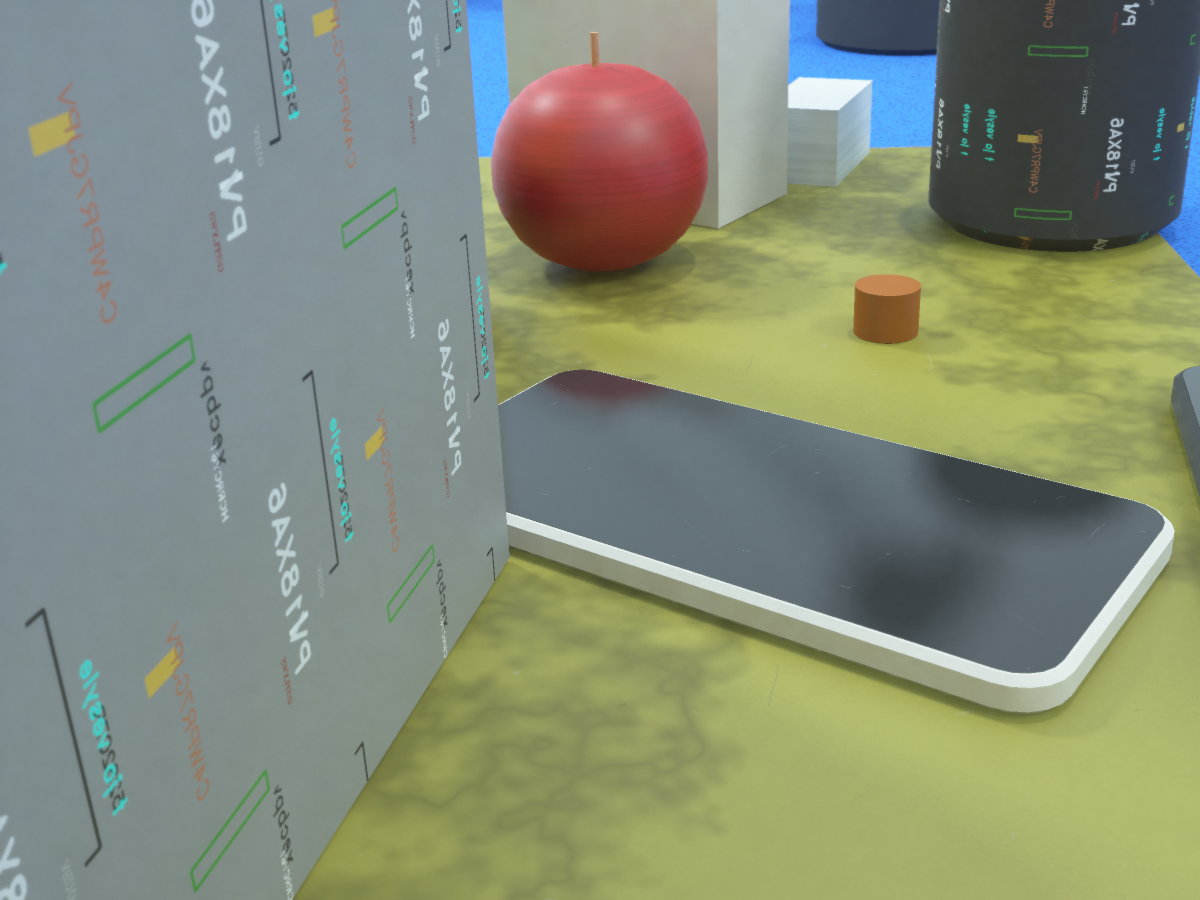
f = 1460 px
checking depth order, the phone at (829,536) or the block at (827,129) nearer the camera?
The phone.
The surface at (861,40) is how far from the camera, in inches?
Approx. 31.0 inches.
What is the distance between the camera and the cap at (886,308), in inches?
Approx. 15.8 inches.
